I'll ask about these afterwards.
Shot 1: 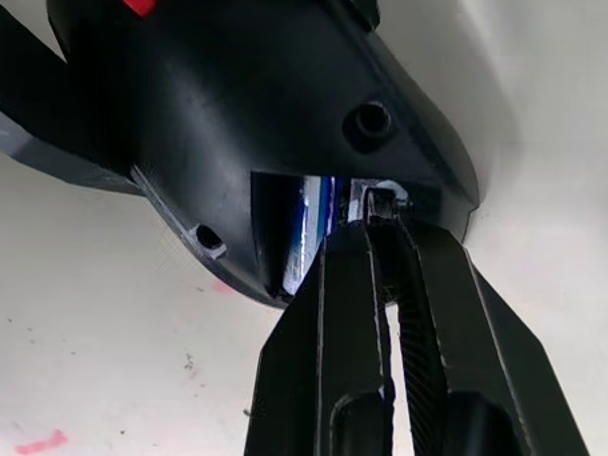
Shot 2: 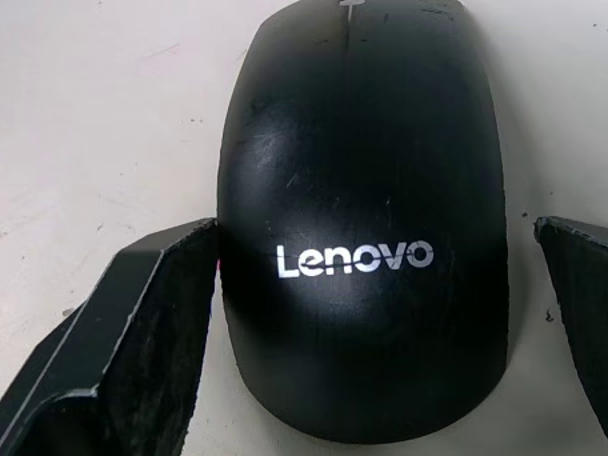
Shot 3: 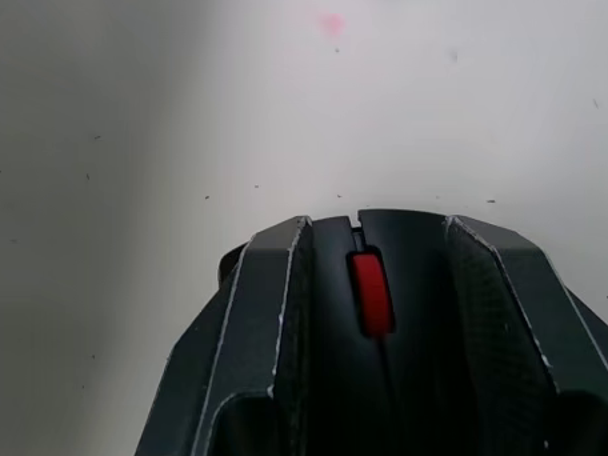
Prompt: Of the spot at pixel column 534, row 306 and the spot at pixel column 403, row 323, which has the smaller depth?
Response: The spot at pixel column 534, row 306

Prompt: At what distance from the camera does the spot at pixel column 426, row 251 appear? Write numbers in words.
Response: Ten centimetres

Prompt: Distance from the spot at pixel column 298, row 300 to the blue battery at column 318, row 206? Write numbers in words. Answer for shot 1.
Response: Four centimetres

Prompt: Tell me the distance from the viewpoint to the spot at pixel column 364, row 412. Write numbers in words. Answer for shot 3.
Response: Nine centimetres

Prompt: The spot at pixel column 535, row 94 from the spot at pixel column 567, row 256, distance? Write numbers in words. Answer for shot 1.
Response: Four centimetres

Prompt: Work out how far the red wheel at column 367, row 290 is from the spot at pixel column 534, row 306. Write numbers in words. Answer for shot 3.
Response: Three centimetres

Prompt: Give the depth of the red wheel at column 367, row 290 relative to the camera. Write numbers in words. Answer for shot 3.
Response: Nine centimetres

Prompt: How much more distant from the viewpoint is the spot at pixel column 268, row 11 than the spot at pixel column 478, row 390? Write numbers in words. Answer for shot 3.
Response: Five centimetres

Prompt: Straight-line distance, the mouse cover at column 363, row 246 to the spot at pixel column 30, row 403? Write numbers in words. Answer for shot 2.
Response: Five centimetres

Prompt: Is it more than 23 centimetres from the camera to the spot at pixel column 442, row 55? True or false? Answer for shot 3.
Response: False

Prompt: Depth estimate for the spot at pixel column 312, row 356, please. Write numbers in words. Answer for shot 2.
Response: Nine centimetres

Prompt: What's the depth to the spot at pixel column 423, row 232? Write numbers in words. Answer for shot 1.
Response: Nine centimetres

